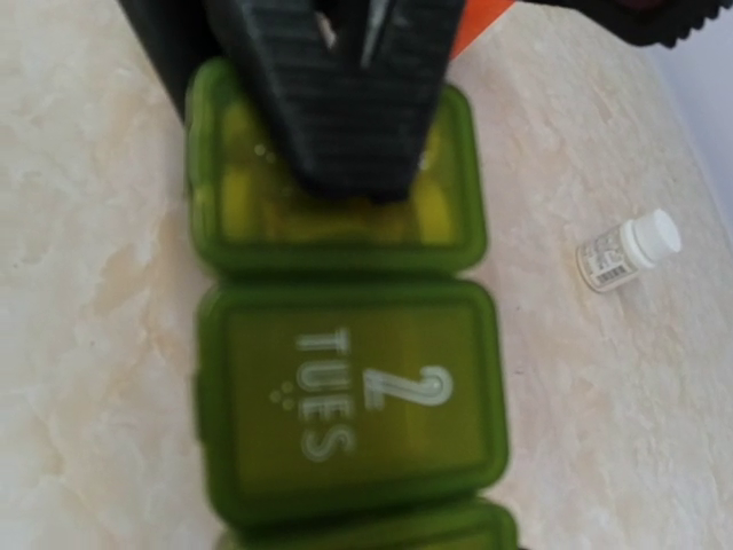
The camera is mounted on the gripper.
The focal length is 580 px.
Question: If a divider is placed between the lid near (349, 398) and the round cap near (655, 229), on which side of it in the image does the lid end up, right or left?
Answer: left

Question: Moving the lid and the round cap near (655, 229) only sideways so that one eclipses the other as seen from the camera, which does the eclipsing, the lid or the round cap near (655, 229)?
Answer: the lid

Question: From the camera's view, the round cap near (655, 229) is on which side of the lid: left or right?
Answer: right

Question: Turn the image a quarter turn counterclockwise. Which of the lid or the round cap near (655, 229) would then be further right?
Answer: the lid

